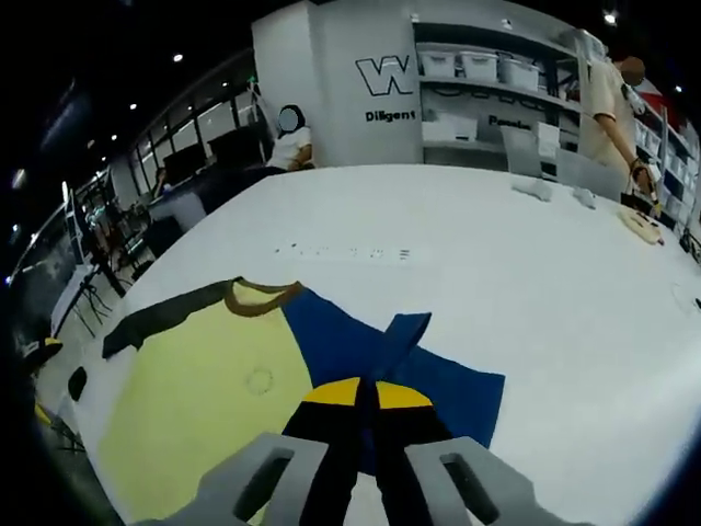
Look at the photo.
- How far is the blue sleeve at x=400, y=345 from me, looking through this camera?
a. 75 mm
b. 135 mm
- b.
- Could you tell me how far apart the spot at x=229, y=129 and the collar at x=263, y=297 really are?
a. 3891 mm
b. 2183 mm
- a.
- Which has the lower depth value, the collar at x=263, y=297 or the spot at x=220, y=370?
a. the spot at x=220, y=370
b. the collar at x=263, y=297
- a.
